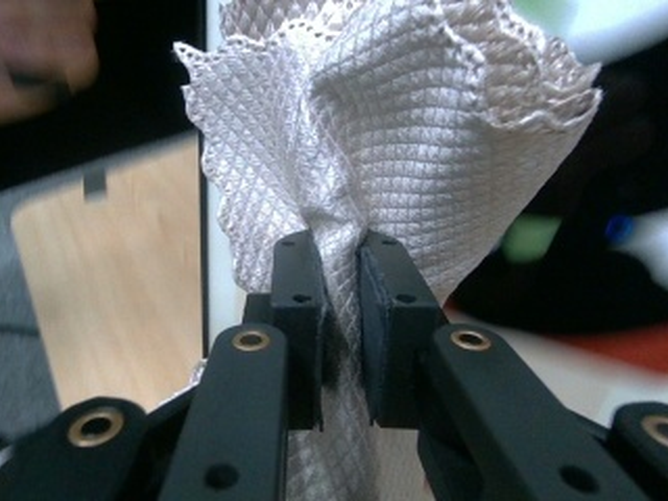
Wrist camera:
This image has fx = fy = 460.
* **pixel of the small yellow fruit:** not in frame
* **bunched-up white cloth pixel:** <391, 136>
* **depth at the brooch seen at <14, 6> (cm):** not in view
